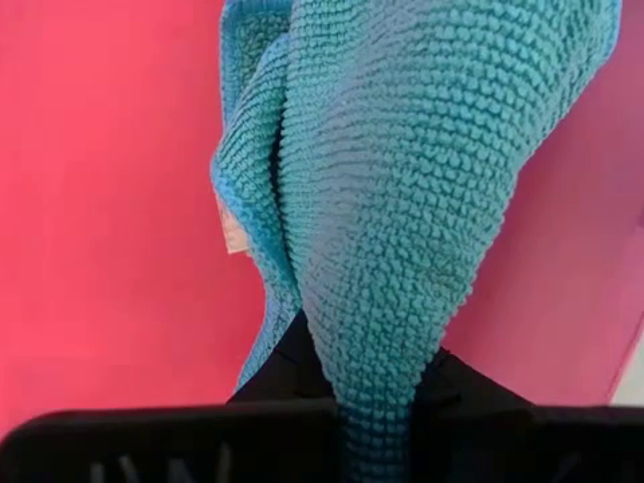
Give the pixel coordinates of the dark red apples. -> I'd need a view that shows the dark red apples, and this one doesn't.
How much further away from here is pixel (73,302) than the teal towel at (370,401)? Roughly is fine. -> 71mm
